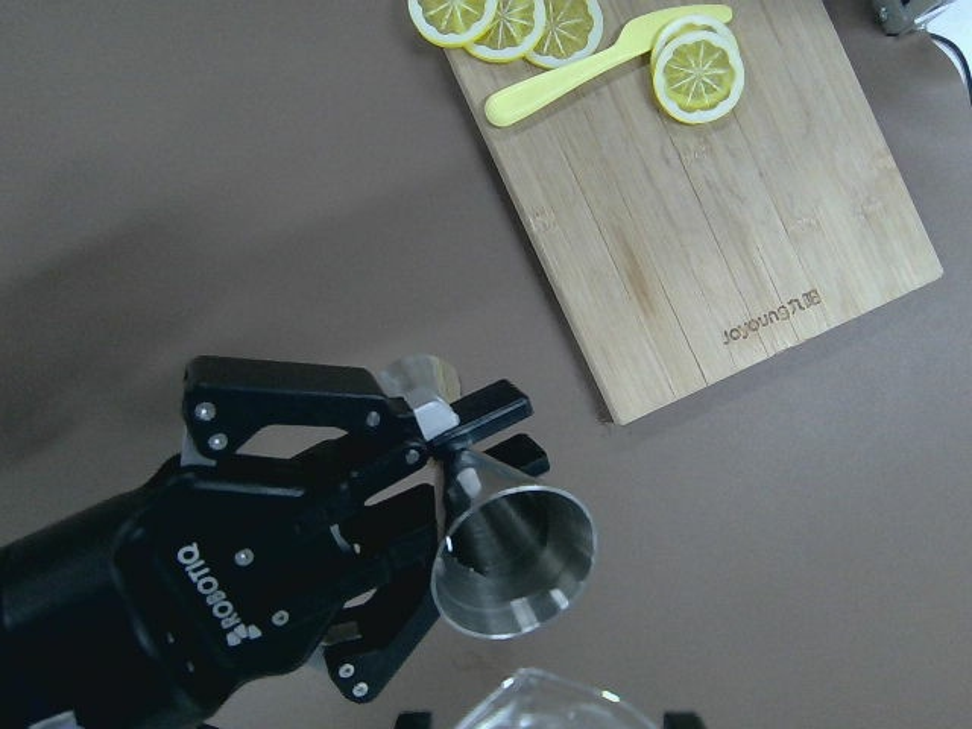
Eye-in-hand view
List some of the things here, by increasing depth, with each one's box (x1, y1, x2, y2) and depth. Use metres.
1. clear glass: [430, 451, 597, 639]; 0.214 m
2. lemon slice: [465, 0, 547, 62]; 0.445 m
3. lemon slice: [650, 14, 738, 70]; 0.446 m
4. yellow plastic knife: [484, 5, 732, 126]; 0.447 m
5. lemon slice: [652, 30, 744, 125]; 0.448 m
6. lemon slice: [525, 0, 603, 68]; 0.449 m
7. wooden cutting board: [447, 0, 942, 424]; 0.460 m

